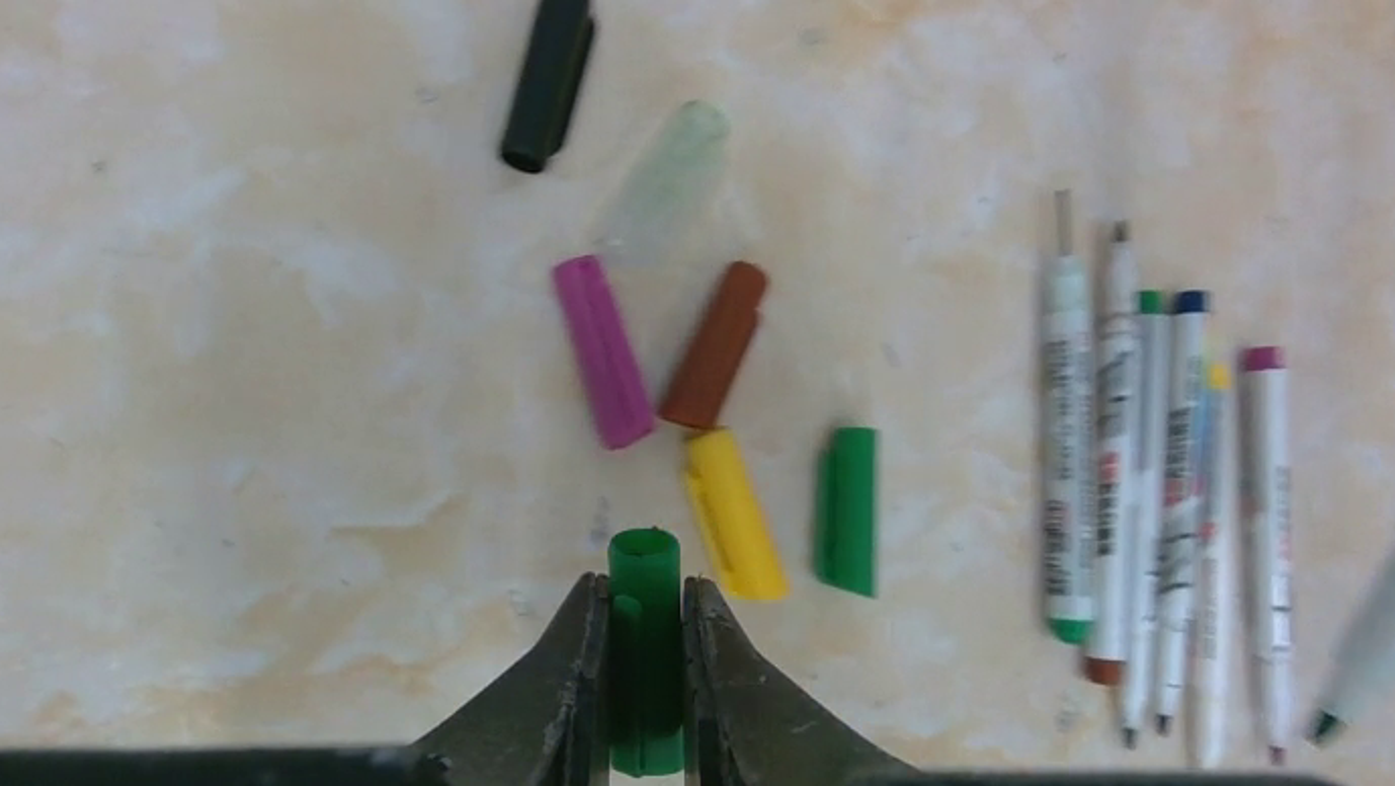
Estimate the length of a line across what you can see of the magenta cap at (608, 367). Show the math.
Physical size: about 4.1 cm
Endpoints: (576, 257), (631, 442)
Size in pixels = sqrt((631 - 576)^2 + (442 - 257)^2) = 193 px
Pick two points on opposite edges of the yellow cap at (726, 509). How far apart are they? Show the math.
Physical size: about 4.0 cm
Endpoints: (701, 437), (759, 599)
Size in pixels = sqrt((759 - 701)^2 + (599 - 437)^2) = 172 px
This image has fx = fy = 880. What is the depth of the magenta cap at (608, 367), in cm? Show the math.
Depth = focal length * physical size / size in pixels = 880 * 4.1 / 193 = 18.7 cm
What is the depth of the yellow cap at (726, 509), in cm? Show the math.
Depth = focal length * physical size / size in pixels = 880 * 4.0 / 172 = 20.5 cm
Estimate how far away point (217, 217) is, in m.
0.17
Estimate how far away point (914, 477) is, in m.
0.23
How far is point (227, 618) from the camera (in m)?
0.17
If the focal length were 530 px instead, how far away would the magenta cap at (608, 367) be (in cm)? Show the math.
Depth = focal length * physical size / size in pixels = 530 * 4.1 / 193 = 11.3 cm
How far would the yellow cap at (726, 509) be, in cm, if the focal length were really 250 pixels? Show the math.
Depth = focal length * physical size / size in pixels = 250 * 4.0 / 172 = 5.8 cm
